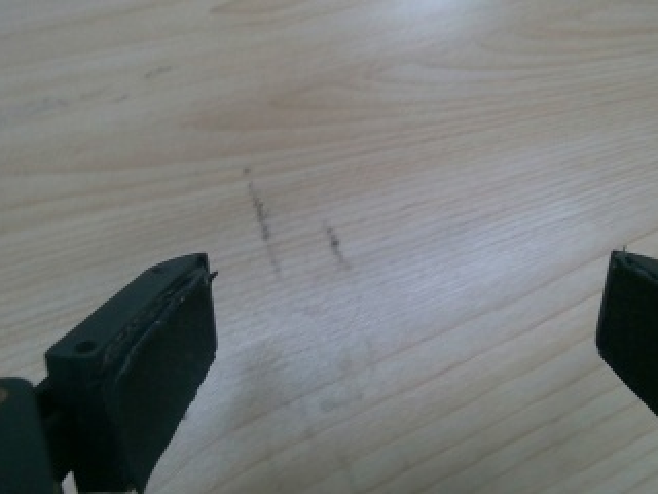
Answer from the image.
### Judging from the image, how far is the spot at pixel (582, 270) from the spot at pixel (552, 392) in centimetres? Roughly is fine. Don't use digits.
four centimetres

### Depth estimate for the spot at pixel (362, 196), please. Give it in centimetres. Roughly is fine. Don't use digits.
sixteen centimetres

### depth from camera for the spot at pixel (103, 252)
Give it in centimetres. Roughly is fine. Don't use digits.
fifteen centimetres

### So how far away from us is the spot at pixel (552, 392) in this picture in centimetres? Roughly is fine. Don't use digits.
thirteen centimetres

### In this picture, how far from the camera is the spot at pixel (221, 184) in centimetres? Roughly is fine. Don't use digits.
sixteen centimetres

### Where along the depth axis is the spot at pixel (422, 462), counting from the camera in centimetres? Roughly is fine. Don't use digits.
thirteen centimetres

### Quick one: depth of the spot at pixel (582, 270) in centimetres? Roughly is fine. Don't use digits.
fifteen centimetres

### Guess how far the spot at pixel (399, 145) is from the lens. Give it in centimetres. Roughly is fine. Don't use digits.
seventeen centimetres

